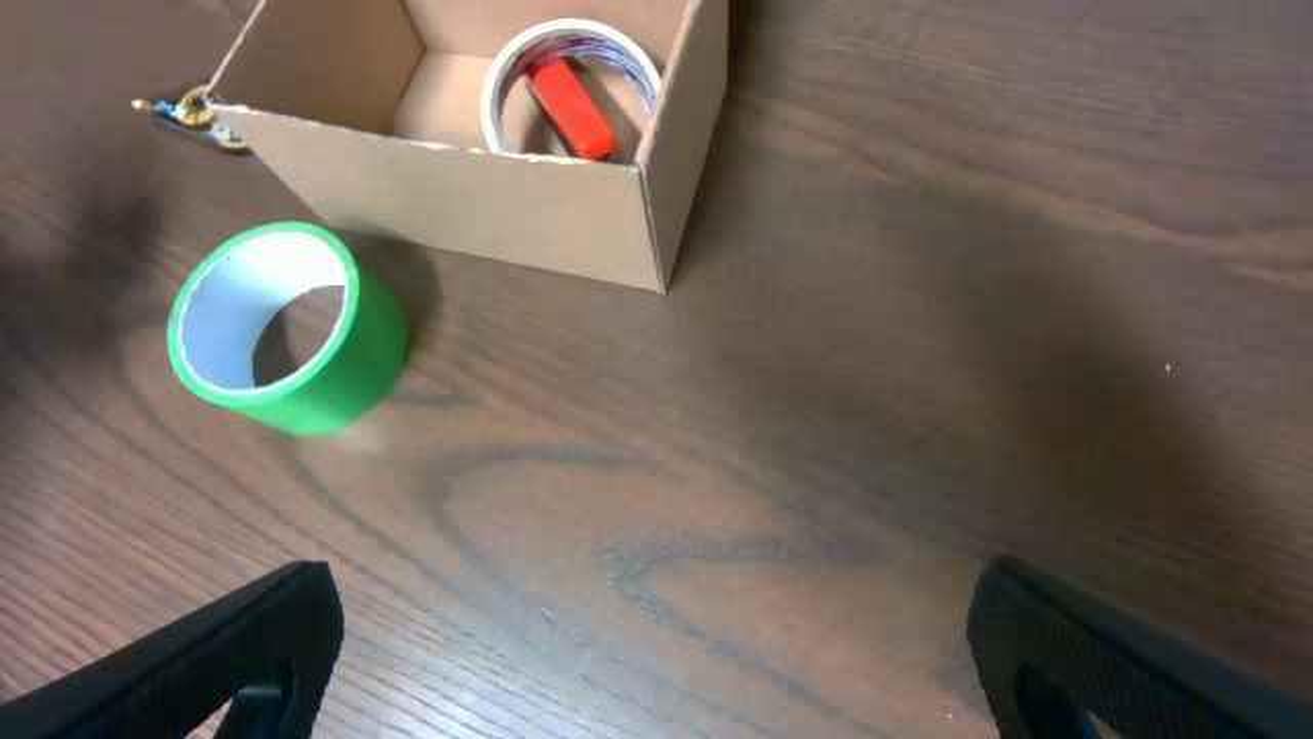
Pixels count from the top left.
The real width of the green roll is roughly 99 mm.
